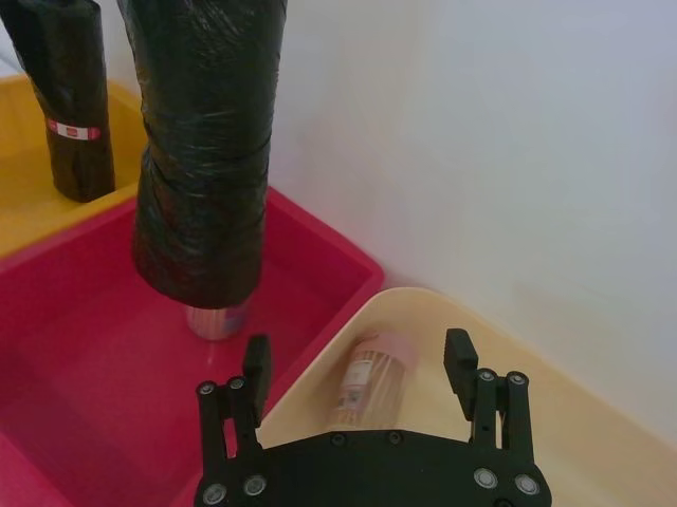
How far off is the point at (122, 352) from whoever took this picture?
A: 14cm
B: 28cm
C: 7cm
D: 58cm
B: 28cm
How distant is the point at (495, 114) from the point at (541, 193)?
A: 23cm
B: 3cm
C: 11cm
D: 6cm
D: 6cm
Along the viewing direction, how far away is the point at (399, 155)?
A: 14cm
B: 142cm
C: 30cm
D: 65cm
C: 30cm
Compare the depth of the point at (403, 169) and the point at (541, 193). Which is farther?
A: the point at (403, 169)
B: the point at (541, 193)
A: the point at (403, 169)
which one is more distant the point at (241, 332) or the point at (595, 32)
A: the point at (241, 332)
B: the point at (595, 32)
A: the point at (241, 332)
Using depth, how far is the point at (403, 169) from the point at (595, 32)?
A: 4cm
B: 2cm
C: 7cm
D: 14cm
D: 14cm
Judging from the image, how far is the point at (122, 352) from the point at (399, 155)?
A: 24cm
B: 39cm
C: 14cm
A: 24cm
